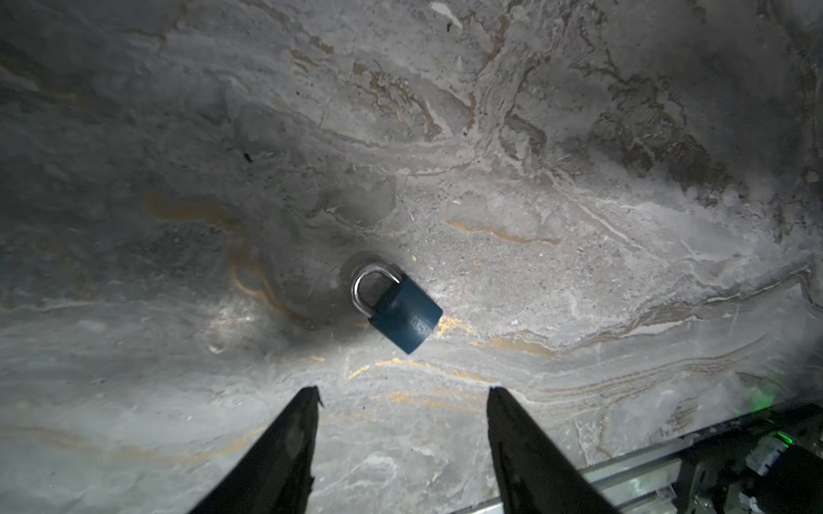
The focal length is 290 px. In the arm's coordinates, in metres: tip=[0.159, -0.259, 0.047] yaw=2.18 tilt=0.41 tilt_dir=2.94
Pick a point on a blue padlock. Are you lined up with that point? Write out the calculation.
Blue padlock: pixel (404, 315)
Spot straight below the gripper: (374, 341)
Error right in the image: about 0.010 m
Error up in the image: about 0.016 m
Image right, in the arm's axes = (cos(yaw), sin(yaw)) = (cos(2.18), sin(2.18)) = (-0.572, 0.820)
Image up, in the arm's axes = (-sin(yaw), cos(yaw)) = (-0.820, -0.572)
Move = error right * image right + error up * image up = 0.010 * (-0.572, 0.820) + 0.016 * (-0.820, -0.572) = (-0.019, -0.001) m
Target = tip + move = (0.159, -0.259) + (-0.019, -0.001) = (0.140, -0.260) m
Length of the move = sqrt((-0.019)^2 + (-0.001)^2) = 0.019 m
Lined up (within 0.02 m)? 0.019 < 0.02, so yes
